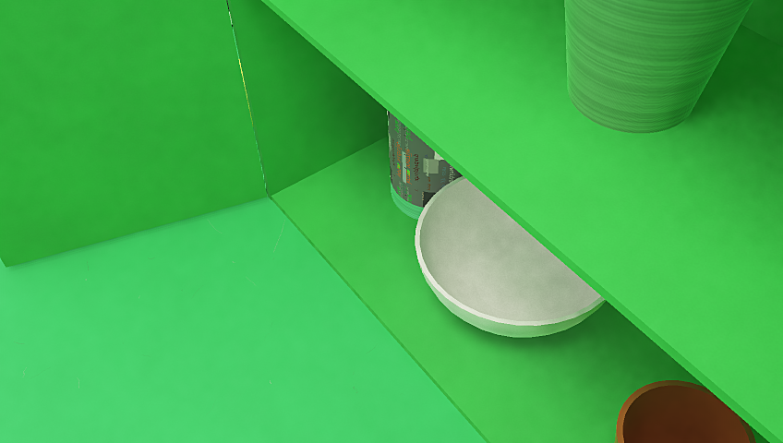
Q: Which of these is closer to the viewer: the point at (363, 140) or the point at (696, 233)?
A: Going with the point at (696, 233).
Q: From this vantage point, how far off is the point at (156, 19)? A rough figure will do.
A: Somewhere near 0.48 meters.
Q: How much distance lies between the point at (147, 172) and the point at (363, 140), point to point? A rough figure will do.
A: Approximately 0.17 meters.
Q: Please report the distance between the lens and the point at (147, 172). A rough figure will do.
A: Estimated at 0.56 meters.
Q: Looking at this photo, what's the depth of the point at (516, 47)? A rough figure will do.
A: Somewhere near 0.40 meters.
